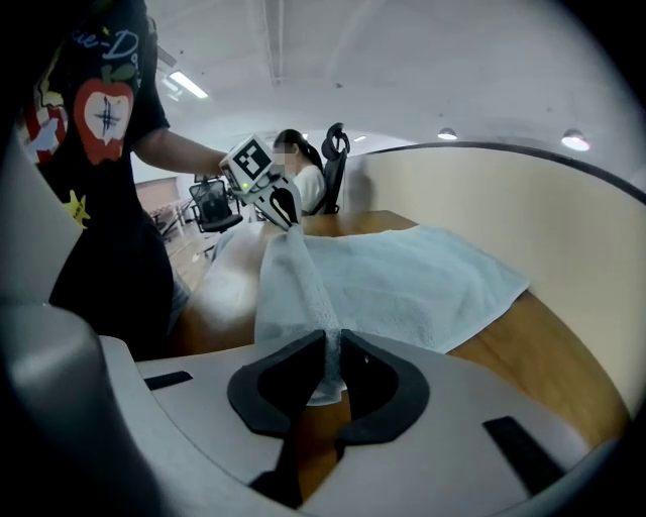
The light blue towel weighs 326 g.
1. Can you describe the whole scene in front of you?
My gripper's dark fingers are holding part of a light blue towel that is spread over a wooden table. Another gripper with a black and white marker on it holds the towel farther away, next to a person in a black T-shirt with colourful prints. Behind them are another person, some office chairs and a pale curved partition.
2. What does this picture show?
It shows a light blue towel on a wooden table being held by two grippers, with people and office chairs in the background.
3. In the actual world, the spot at pixel (306, 160) is how far from the office chair located at (332, 151)?
around 0.15 meters
4. depth of the spot at pixel (412, 329)
around 0.13 meters
5. Okay, the spot at pixel (238, 138) versus the office chair located at (332, 151): which one's closer to the camera?
the office chair located at (332, 151)
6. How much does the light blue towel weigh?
326 g
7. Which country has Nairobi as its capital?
Kenya
8. How far off is the spot at pixel (306, 160) from whoever took this picture?
around 0.73 meters
